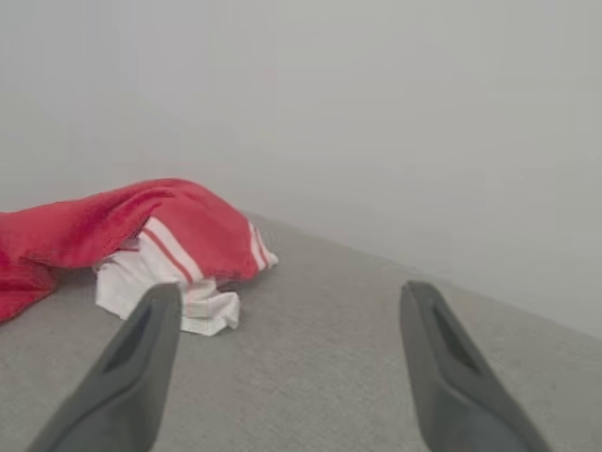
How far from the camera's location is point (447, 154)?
49.9cm

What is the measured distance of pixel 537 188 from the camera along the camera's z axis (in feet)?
1.529

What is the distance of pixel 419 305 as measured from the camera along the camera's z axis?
99 millimetres

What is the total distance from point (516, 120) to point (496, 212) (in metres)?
0.085

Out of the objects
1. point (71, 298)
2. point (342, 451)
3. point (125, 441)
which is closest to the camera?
point (125, 441)

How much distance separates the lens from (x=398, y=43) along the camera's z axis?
1.588 feet

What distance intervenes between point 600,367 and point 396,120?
10.73 inches

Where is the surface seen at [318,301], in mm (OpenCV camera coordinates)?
(13, 55, 398)

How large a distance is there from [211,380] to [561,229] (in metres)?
0.321

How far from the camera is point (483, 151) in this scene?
48.1cm

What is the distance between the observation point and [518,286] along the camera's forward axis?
50.8cm

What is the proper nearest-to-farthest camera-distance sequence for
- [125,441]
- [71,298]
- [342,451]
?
[125,441], [342,451], [71,298]

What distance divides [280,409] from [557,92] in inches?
12.66

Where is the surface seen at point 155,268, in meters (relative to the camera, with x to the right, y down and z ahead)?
(-0.097, 0.028, 0.357)

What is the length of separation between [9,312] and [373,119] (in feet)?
1.178

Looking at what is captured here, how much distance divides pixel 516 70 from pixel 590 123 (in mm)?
70

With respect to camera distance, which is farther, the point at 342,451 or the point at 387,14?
the point at 387,14

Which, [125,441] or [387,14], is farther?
[387,14]

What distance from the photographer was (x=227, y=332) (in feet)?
1.195

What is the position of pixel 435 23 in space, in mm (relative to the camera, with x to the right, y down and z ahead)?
(114, -172, 458)

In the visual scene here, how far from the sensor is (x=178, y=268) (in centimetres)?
35.4

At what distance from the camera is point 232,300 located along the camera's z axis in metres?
0.363

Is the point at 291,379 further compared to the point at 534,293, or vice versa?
the point at 534,293
